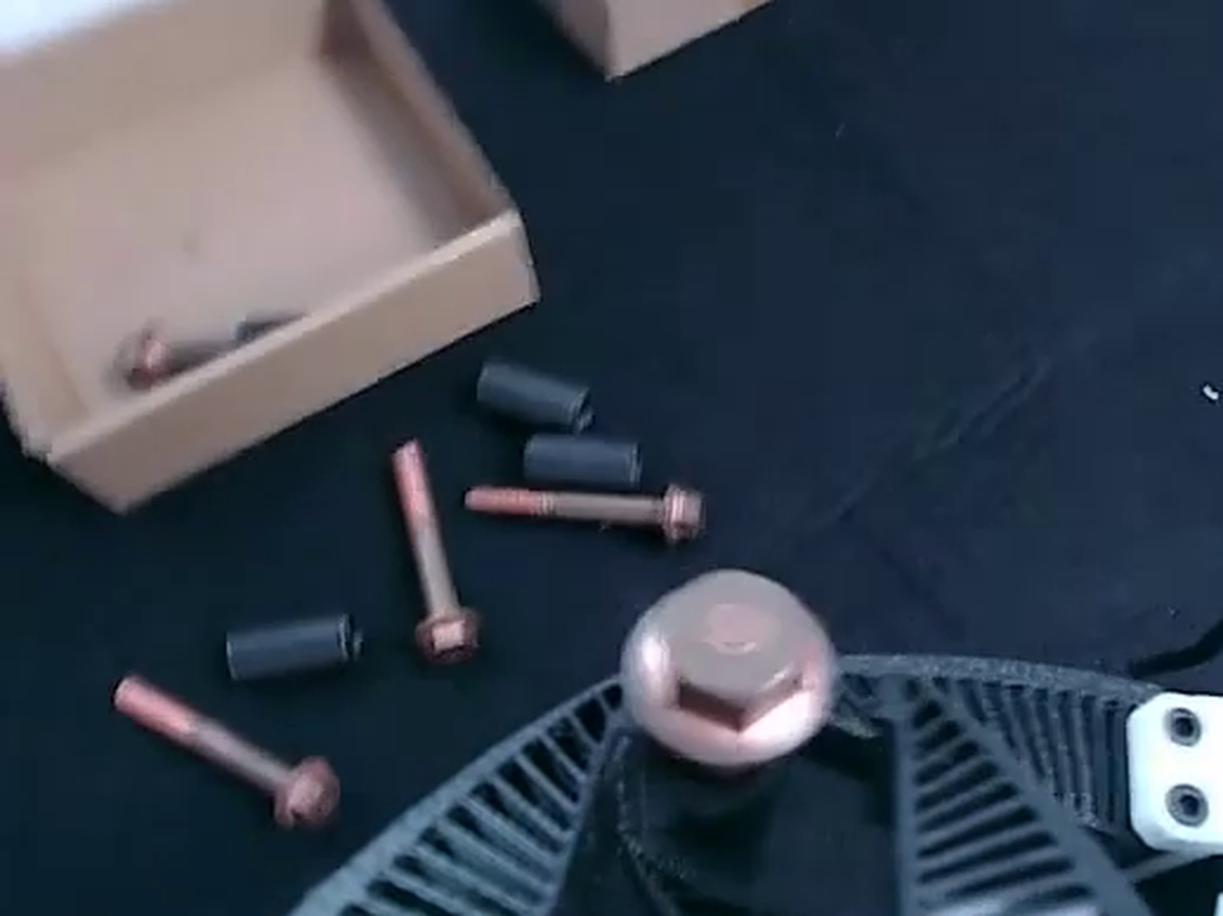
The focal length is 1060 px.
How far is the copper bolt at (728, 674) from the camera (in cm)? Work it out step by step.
True span: about 2.3 cm
Edges: (661, 742), (800, 603)
Span in the image = sqrt((800 - 661)^2 + (742 - 603)^2) = 197 px
Distance from the camera = focal length * true span / span in the image = 1060 * 2.3 / 197 = 12.4 cm
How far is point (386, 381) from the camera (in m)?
0.379
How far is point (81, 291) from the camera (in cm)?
37.9
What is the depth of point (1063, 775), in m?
0.138
